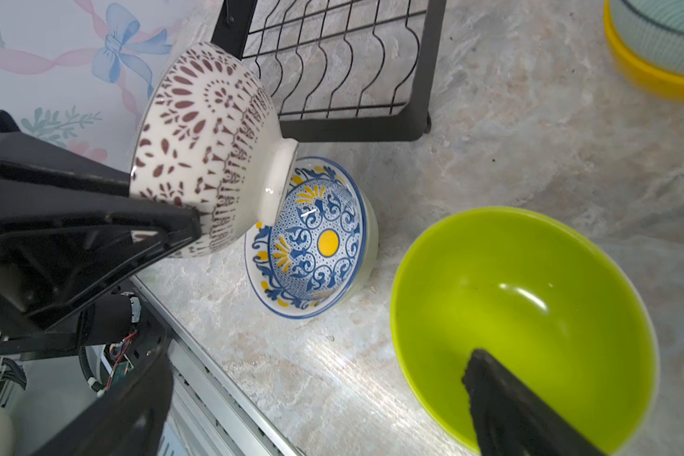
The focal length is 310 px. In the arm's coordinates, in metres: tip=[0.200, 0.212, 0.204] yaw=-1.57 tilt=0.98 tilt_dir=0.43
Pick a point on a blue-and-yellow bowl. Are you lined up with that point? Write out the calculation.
Blue-and-yellow bowl: pixel (310, 239)
Where the gripper would land if lowered straight down: (429, 347)
Error right in the picture ≈ -0.109 m
Error up in the picture ≈ 0.083 m
Picture right, in the arm's axes = (cos(yaw), sin(yaw)) = (cos(-1.57), sin(-1.57)) = (0.001, -1.000)
Picture up, in the arm's axes = (-sin(yaw), cos(yaw)) = (1.000, 0.001)
Move = error right · picture right + error up · picture up = -0.109 · (0.001, -1.000) + 0.083 · (1.000, 0.001) = (0.083, 0.109) m
Target = tip + move = (0.200, 0.212) + (0.083, 0.109) = (0.283, 0.321) m
Length of the move = √(0.083² + 0.109²) = 0.137 m
Lined up (within 0.02 m)? 0.137 ≥ 0.02, so no
